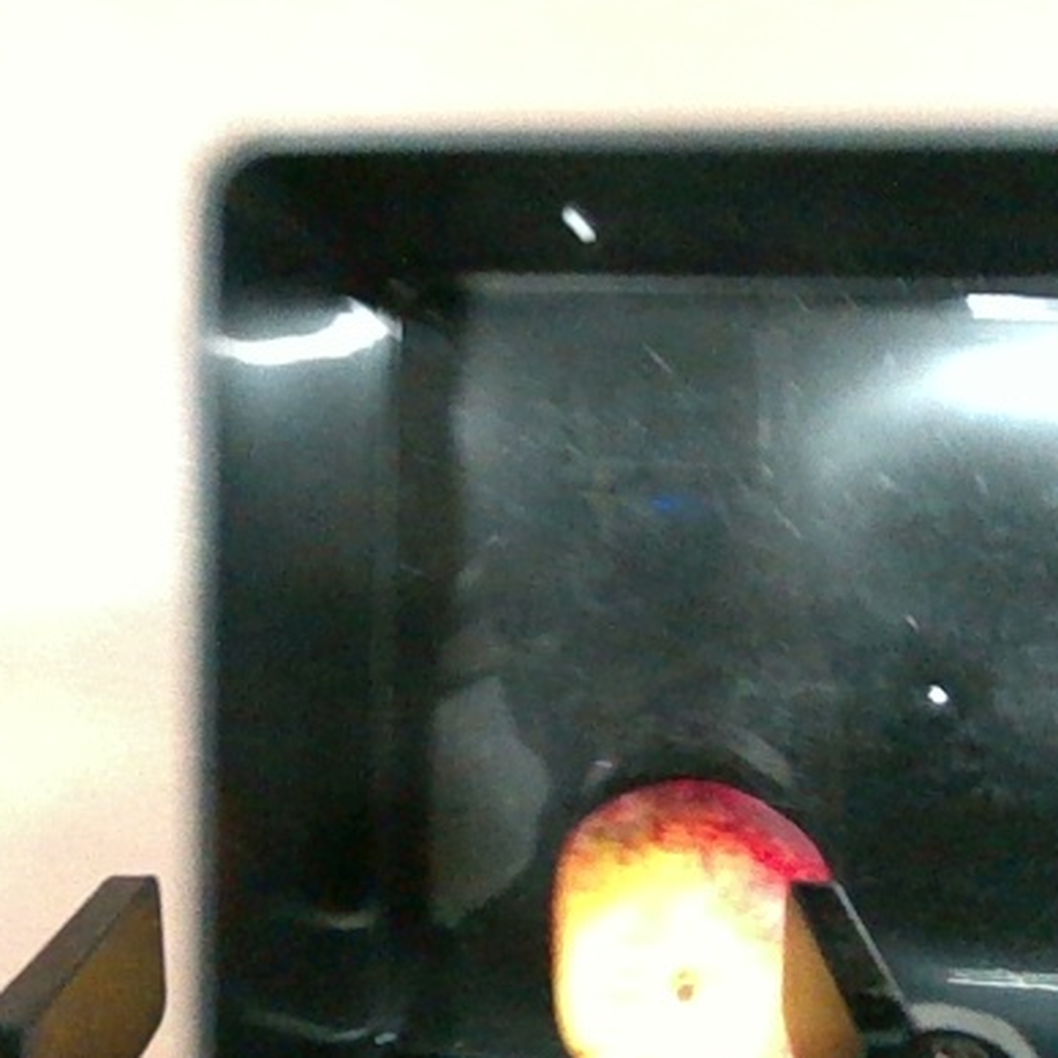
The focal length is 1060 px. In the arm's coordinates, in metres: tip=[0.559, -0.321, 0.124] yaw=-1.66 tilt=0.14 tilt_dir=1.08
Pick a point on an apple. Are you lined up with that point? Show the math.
Apple: pixel (678, 953)
Where the gripper would land: (564, 749)
Gap right in the image: about 0.032 m
Gap up in the image: about -0.029 m
Image right, in the arm's axes = (cos(yaw), sin(yaw)) = (cos(-1.66), sin(-1.66)) = (-0.089, -0.996)
Image up, in the arm's axes = (-sin(yaw), cos(yaw)) = (0.996, -0.089)
Move = gap right * image right + gap up * image up = 0.032 * (-0.089, -0.996) + (-0.029) * (0.996, -0.089) = (-0.032, -0.029) m
Goal = tip + move = (0.559, -0.321) + (-0.032, -0.029) = (0.527, -0.350) m
Distance to move = sqrt((-0.032)^2 + (-0.029)^2) = 0.043 m
Lined up (within 0.02 m)? 0.043 >= 0.02, so no
